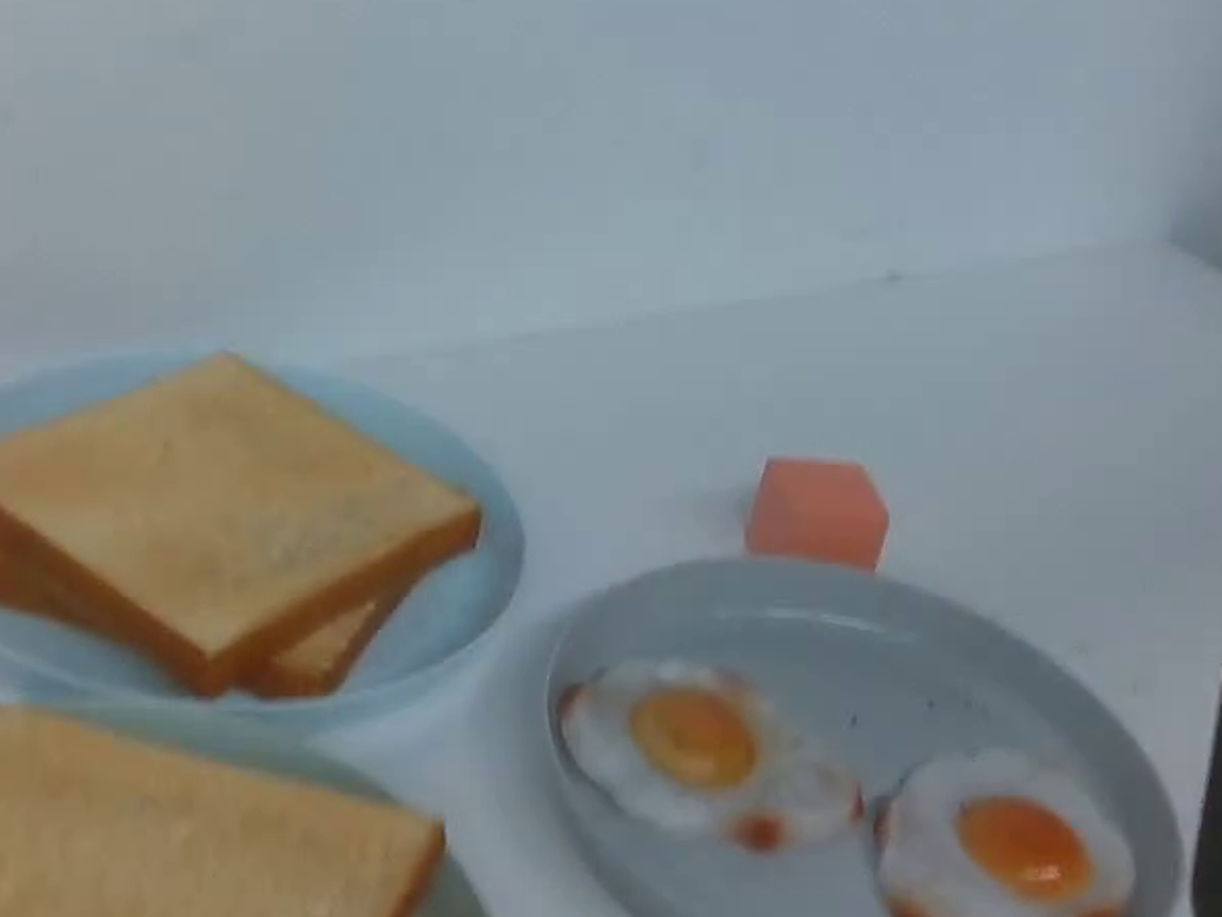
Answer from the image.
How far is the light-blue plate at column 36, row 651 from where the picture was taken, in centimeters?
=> 52.2
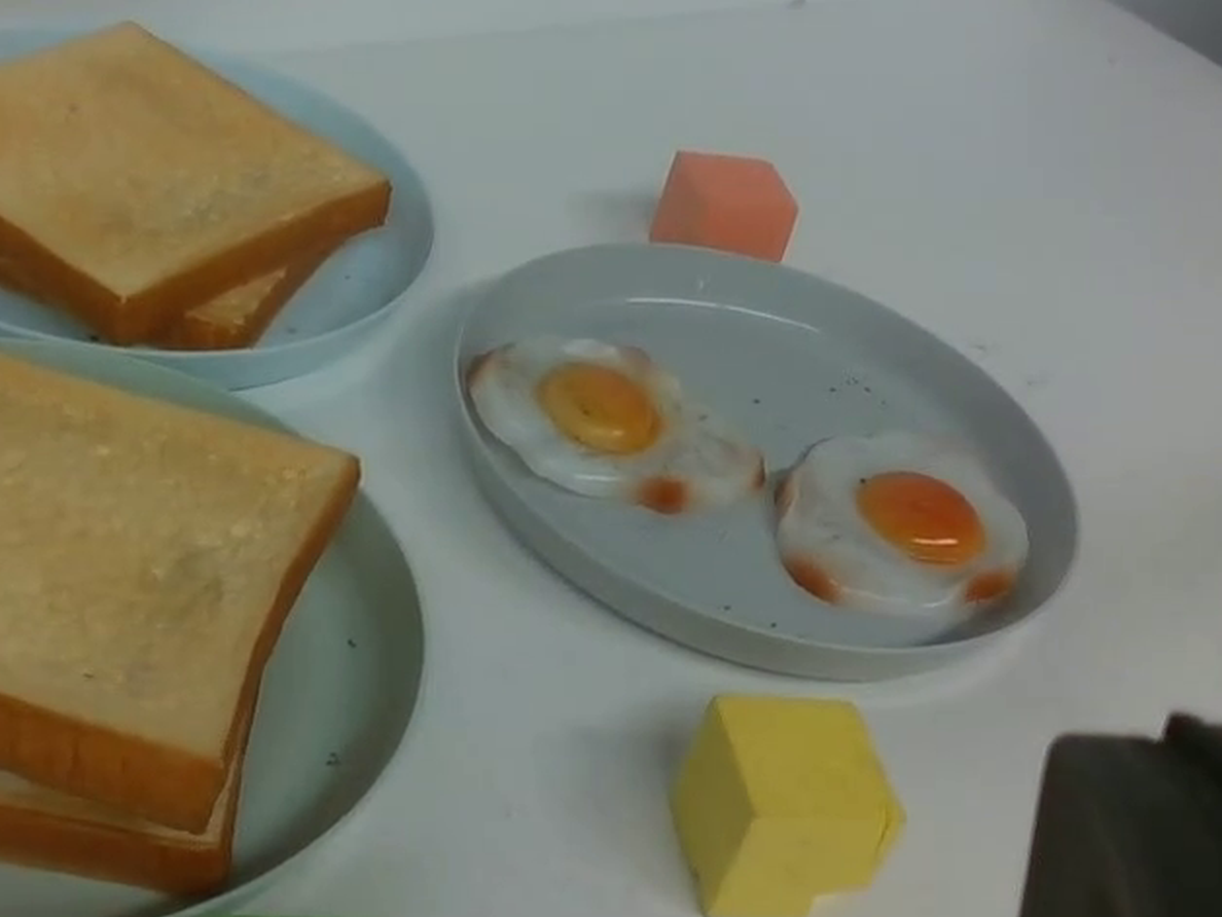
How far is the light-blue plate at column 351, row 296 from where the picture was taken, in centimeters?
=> 56.6
